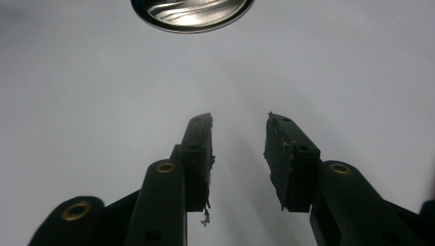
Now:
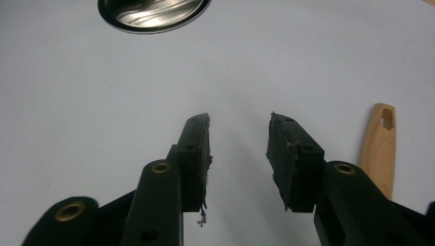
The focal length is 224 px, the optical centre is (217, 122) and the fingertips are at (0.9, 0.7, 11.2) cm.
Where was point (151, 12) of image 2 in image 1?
[187, 8]
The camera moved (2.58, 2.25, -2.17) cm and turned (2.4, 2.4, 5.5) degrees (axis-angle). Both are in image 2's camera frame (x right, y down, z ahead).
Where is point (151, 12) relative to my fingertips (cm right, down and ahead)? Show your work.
In image 1: (187, 8)
Lens distortion: small
With the camera's turn undone = (187, 8) rotated by (-2.4, -2.4, -5.5) degrees = (168, 23)
Disparity in x = 168 − 151 = 17 px
Pixels from centre = 168 − 217 = -49 px
Depth = (focal length × move right − pixels from centre × move ahead) ÷ disparity = (224 × 2.58 − (-49) × (-2.17)) ÷ 17 = (577.92 − 106.33) ÷ 17 = 471.59 ÷ 17 = 27.7 cm
Right of the camera = (x − centre x) × depth ÷ focal length = (151 − 217) × 27.7 ÷ 224 = -8.2 cm
Down from the camera = (y − centre y) × depth ÷ focal length = (12 − 122) × 27.7 ÷ 224 = -13.6 cm
Offset = (right, down, depth) − fingertips = (-8.2, -13.6, 27.7) − (0.9, 0.7, 11.2) = (-9.1, -14.3, 16.5) cm
Between the fingers? no
